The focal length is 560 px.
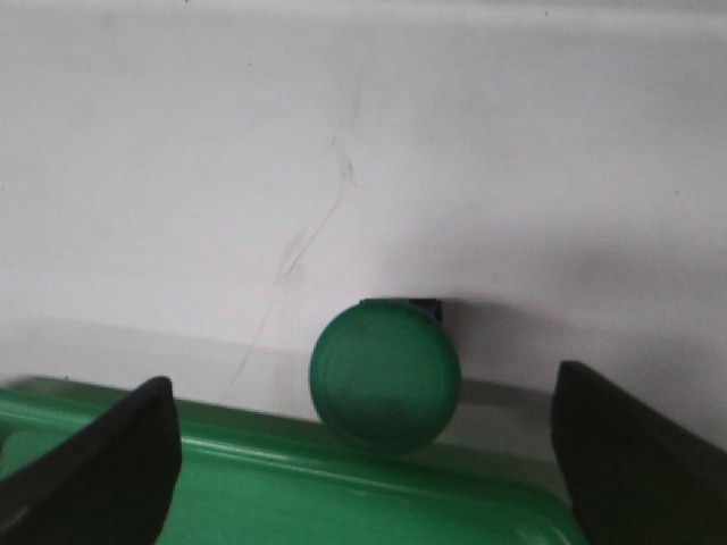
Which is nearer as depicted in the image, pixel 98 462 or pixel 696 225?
pixel 98 462

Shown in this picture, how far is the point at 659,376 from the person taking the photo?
20.5 cm

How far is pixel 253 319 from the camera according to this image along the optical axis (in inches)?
8.88

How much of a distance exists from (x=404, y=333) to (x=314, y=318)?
0.279 feet

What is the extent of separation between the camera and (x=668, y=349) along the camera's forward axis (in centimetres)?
20.5

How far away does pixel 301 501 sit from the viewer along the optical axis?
217 mm

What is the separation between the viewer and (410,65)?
22.6 centimetres

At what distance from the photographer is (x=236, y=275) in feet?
0.75

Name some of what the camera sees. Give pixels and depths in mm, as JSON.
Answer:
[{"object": "green cap", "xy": [386, 375], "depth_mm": 142}]

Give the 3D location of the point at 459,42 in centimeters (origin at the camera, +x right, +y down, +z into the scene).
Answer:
(4.0, -8.6, 22.4)

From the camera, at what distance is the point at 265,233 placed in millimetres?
229

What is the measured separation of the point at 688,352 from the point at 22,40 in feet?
0.99

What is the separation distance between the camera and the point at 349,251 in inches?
8.80

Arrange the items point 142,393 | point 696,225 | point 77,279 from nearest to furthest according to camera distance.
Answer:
1. point 142,393
2. point 696,225
3. point 77,279

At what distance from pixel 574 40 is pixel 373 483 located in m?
0.18

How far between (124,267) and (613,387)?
19.8cm

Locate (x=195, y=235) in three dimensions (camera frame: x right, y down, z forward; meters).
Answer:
(-0.068, -0.010, 0.233)

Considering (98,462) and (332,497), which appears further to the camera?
(332,497)
